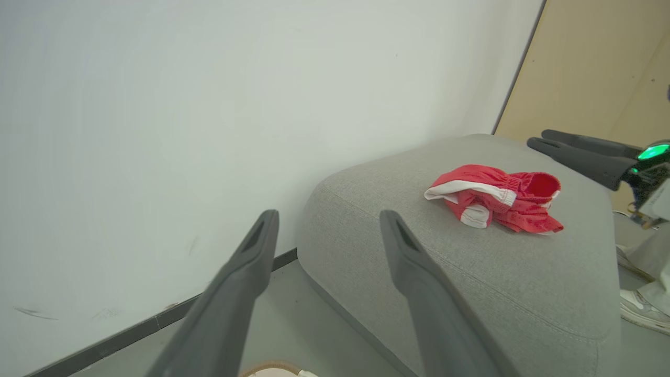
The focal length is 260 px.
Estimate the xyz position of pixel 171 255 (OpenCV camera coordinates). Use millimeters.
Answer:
(-328, 151, 507)

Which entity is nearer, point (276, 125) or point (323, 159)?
point (276, 125)

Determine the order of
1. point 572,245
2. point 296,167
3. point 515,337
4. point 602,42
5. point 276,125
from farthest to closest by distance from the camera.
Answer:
point 602,42
point 296,167
point 276,125
point 572,245
point 515,337

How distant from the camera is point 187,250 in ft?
1.730

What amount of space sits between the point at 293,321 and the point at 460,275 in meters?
0.425

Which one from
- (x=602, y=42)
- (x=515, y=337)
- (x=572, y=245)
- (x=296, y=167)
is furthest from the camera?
(x=602, y=42)

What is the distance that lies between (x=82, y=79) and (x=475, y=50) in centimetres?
124.2

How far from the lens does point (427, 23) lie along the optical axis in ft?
2.478

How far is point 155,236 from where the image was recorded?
46.9cm

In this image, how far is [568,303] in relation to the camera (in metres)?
0.313

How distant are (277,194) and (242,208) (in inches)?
3.53

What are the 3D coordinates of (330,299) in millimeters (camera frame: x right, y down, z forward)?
(-13, 291, 626)

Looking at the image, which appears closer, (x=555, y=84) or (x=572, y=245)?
(x=572, y=245)

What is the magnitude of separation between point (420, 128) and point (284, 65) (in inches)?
26.31

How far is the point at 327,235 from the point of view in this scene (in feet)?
1.739

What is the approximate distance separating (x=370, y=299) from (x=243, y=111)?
0.422 m

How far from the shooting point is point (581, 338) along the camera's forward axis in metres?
0.290

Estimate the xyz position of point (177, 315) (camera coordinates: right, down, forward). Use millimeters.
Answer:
(-358, 306, 567)

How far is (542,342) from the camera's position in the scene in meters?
0.302

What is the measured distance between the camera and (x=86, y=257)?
40.0 cm

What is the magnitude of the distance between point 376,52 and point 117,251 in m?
0.703

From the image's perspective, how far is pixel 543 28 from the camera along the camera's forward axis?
1426mm

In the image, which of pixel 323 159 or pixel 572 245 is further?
pixel 323 159
